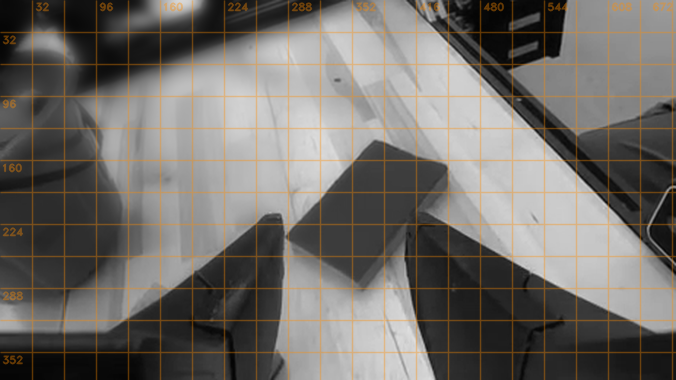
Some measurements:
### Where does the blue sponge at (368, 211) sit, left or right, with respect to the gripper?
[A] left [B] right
[B]

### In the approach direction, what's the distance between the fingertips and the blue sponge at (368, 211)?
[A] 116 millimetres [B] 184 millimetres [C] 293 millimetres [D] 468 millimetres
[B]

